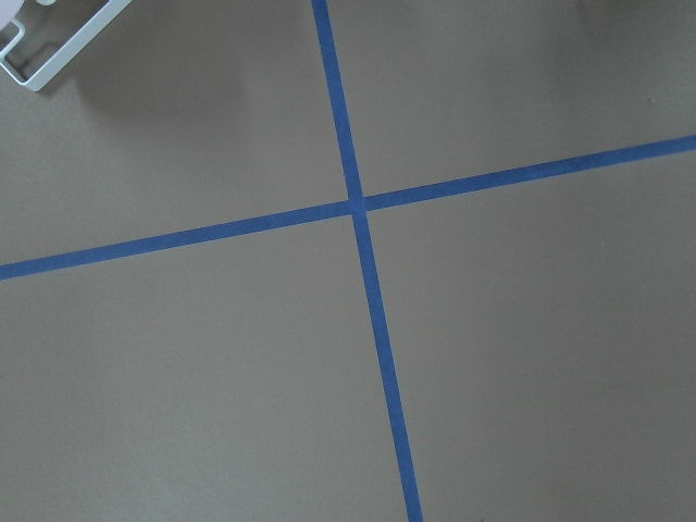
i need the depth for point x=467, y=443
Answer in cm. 34.6
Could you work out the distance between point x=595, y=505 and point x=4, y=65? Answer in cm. 49.9
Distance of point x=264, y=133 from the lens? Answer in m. 0.343
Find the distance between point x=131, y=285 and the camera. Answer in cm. 34.9
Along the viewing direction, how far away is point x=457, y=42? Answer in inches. 13.3
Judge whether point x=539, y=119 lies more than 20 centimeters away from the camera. yes
